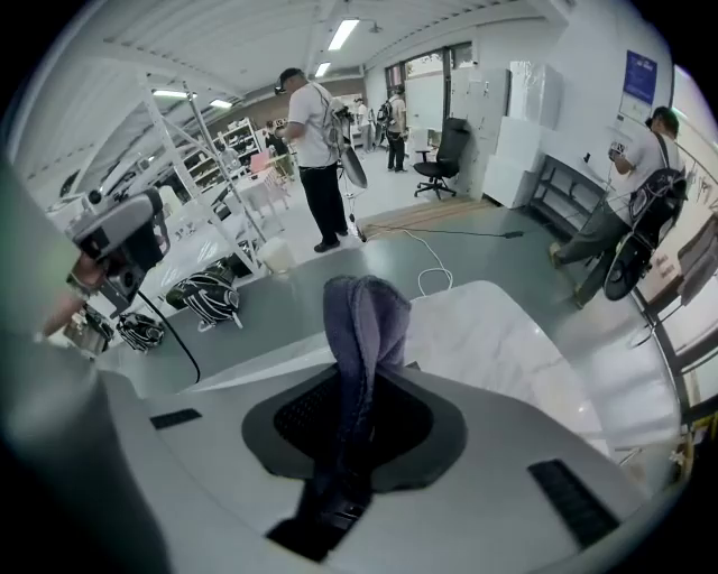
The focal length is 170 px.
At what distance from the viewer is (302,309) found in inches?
43.81

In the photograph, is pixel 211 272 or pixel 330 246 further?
pixel 330 246

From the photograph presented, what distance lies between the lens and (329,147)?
1.128 meters

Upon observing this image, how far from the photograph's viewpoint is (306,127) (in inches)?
38.01

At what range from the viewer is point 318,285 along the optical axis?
4.042 feet

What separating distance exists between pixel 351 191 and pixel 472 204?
1878mm

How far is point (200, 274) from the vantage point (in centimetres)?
96.0

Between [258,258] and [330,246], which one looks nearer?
[258,258]

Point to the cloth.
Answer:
(364, 321)

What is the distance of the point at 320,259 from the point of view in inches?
55.27

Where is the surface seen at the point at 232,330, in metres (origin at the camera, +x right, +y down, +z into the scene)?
(-0.940, 0.358, 1.070)

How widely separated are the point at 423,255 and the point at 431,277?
22.6 cm

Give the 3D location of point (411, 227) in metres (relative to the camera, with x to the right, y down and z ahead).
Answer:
(0.513, -0.548, 1.621)

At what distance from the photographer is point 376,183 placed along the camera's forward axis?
2.781 meters

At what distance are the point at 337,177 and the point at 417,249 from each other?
1008 mm

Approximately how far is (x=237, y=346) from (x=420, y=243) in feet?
5.206

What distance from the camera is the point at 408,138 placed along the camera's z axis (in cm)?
277.2

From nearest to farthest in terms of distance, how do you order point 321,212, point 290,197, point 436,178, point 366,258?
point 366,258
point 321,212
point 436,178
point 290,197
